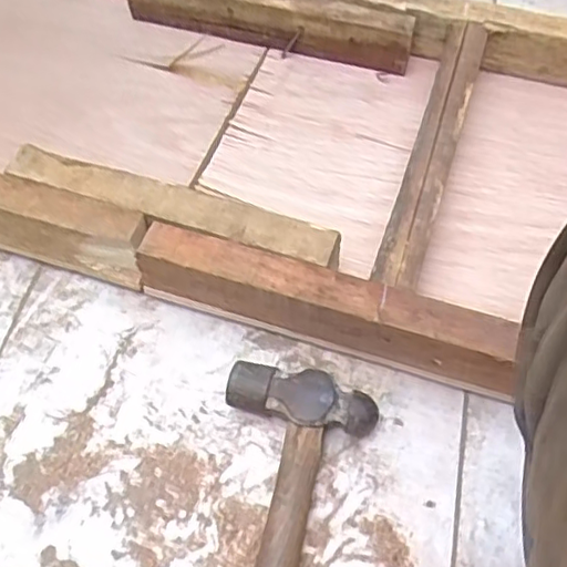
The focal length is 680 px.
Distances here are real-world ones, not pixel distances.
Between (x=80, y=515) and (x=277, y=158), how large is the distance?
0.357 meters

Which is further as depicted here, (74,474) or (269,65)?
(269,65)

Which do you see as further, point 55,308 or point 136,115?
point 136,115

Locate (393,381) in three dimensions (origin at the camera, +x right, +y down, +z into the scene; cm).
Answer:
(9.2, 8.2, 56.8)

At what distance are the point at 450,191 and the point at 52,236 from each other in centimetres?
36.4

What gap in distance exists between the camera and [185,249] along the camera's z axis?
1.770 feet

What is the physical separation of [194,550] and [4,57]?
0.534m

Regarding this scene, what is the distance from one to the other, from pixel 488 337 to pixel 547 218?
17.7 centimetres

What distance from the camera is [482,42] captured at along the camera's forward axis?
676 mm

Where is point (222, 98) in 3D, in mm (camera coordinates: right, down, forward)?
(-62, -188, 681)

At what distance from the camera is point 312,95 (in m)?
0.687

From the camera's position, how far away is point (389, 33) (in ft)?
2.205

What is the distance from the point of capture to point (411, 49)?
0.685 meters

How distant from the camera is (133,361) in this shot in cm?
58.0

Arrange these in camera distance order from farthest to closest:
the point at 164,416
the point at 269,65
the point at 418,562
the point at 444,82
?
the point at 269,65, the point at 444,82, the point at 164,416, the point at 418,562

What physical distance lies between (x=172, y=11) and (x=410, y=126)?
28.0 centimetres

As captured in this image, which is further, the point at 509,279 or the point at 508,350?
the point at 509,279

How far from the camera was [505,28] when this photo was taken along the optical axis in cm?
66.6

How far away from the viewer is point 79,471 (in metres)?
0.537

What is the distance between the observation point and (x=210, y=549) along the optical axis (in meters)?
0.508

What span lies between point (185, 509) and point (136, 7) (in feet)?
1.696

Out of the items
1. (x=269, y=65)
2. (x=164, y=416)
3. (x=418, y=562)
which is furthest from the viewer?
(x=269, y=65)

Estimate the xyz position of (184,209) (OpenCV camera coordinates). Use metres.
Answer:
(-0.081, -0.060, 0.556)
